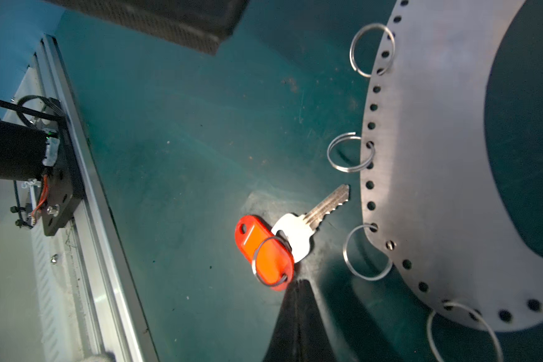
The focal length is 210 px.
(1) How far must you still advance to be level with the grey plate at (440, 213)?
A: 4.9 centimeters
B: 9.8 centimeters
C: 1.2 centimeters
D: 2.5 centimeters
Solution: C
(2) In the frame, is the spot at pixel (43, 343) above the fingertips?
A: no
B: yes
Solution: A
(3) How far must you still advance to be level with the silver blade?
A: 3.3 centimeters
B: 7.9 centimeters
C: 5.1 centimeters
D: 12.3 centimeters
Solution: A
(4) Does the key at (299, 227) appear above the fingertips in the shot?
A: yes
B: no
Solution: A
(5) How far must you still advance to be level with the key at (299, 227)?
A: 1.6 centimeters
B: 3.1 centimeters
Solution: B
